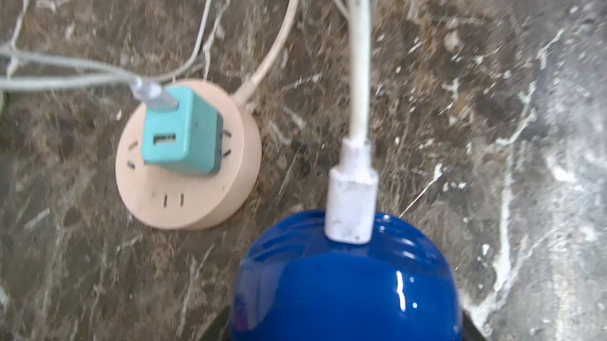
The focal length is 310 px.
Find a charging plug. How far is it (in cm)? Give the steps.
Pixel: (184, 132)
Edge pixels: (144, 127), (222, 135)
Apparent size = sqrt((222 - 144)^2 + (135 - 127)^2) = 78 px
Real size: about 4.5 cm
Depth = focal length * real size / apparent size = 310 * 4.5 / 78 = 17.9 cm
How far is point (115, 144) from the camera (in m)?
0.268
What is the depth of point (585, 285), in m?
0.182
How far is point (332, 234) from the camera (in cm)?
6.9
